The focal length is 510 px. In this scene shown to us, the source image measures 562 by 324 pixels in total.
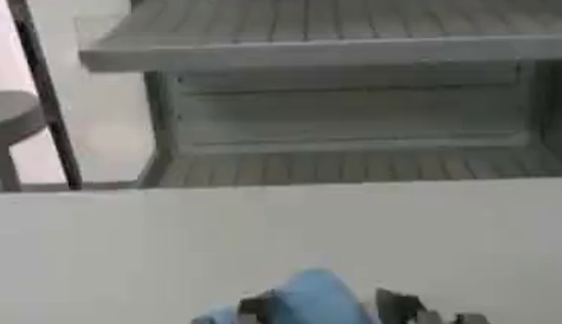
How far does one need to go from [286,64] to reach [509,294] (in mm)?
641

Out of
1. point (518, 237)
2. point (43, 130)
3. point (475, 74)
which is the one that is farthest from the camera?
point (43, 130)

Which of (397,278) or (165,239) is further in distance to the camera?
(165,239)

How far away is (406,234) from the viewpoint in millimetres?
262

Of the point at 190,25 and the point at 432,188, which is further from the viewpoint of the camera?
the point at 190,25

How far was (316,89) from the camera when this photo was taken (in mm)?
1187

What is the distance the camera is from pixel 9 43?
1.483 m

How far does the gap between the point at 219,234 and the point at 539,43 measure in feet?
2.273

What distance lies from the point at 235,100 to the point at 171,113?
163mm

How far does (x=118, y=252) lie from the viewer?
269 millimetres

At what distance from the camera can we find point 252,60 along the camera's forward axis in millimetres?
816

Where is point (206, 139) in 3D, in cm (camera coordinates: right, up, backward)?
(-18.0, 5.2, -127.4)

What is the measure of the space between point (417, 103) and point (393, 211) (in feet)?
3.101

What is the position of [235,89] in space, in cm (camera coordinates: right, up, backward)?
(-10.2, 16.7, -120.9)

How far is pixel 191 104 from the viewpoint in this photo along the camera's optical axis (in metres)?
1.240

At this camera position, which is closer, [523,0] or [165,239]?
[165,239]

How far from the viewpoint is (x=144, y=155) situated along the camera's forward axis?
1.200 m

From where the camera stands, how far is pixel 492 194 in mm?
289

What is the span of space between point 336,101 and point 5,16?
37.05 inches

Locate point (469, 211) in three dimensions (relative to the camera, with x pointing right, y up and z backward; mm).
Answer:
(106, -28, -275)

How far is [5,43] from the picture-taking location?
4.872 ft

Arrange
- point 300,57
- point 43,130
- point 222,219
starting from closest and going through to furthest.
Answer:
point 222,219 < point 300,57 < point 43,130

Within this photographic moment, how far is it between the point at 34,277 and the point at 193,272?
80mm
